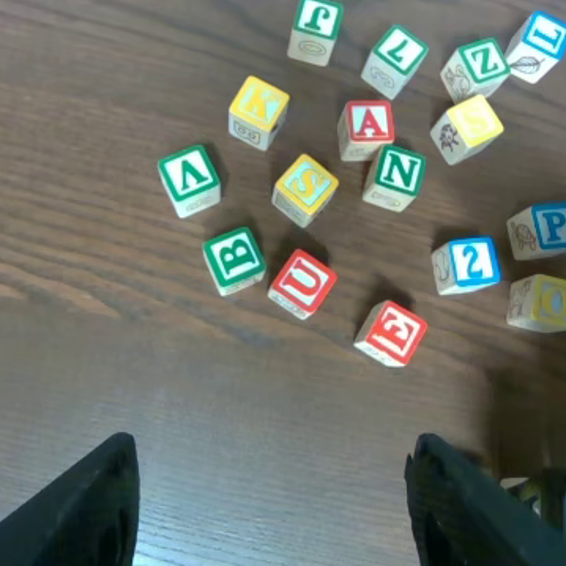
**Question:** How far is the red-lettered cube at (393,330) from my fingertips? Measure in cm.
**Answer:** Roughly 22.4 cm

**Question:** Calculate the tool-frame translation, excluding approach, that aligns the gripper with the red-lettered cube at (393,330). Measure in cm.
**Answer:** Right by 7.5 cm, down by 8.8 cm

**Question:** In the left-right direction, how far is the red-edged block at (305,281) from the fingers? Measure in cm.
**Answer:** Right by 2.2 cm

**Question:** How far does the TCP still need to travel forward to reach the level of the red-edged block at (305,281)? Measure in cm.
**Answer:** Roughly 20.5 cm

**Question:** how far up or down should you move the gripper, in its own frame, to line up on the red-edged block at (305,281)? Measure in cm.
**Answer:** Down by 6.2 cm

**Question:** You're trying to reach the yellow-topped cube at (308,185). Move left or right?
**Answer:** Right

